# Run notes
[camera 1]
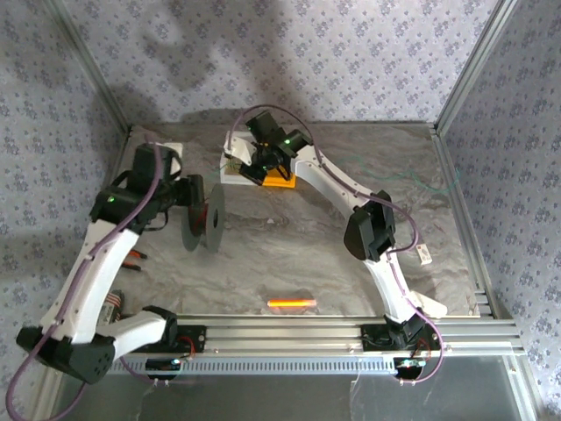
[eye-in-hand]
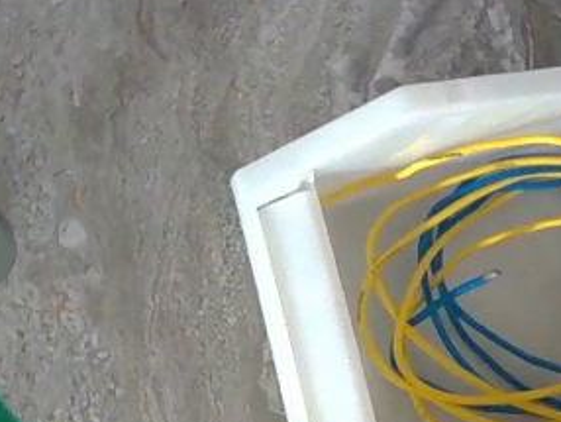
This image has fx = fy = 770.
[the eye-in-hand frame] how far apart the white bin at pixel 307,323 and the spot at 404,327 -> about 0.037 m
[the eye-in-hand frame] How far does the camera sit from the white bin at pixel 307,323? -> about 0.246 m
